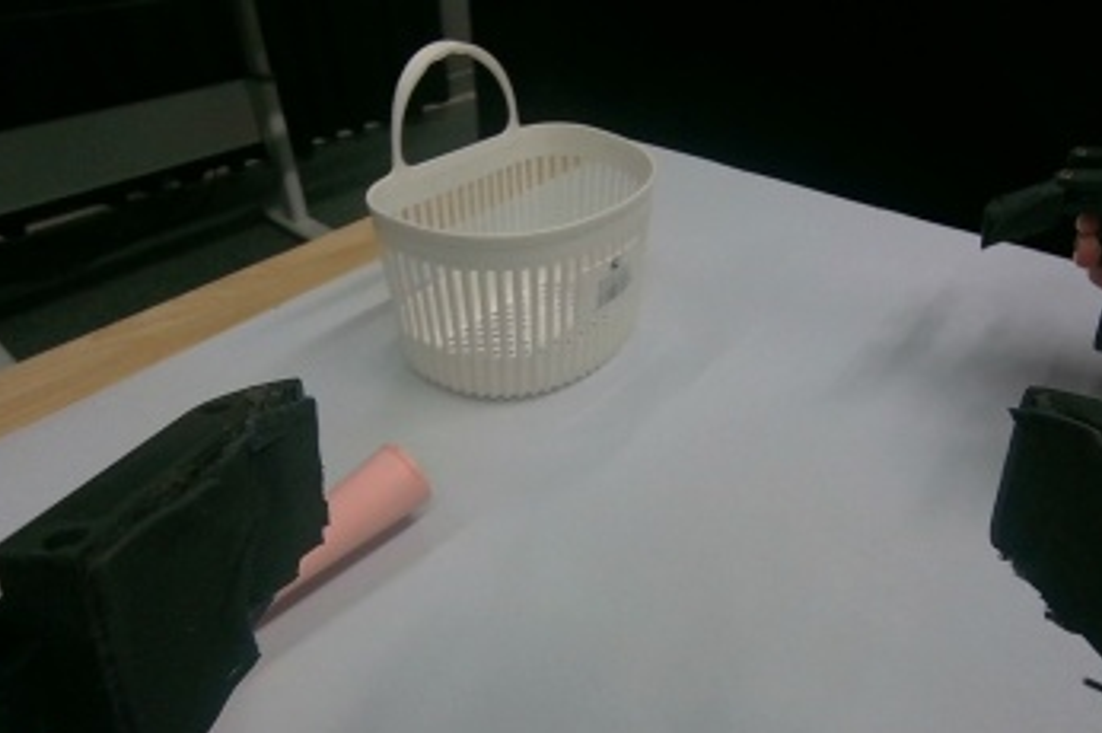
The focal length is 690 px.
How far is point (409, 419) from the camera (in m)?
0.363
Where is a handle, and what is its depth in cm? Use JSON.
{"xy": [441, 49], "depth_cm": 34.9}
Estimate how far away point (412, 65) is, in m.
0.343
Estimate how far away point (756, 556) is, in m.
0.298
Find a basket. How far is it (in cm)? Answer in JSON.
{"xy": [552, 310], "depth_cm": 34.2}
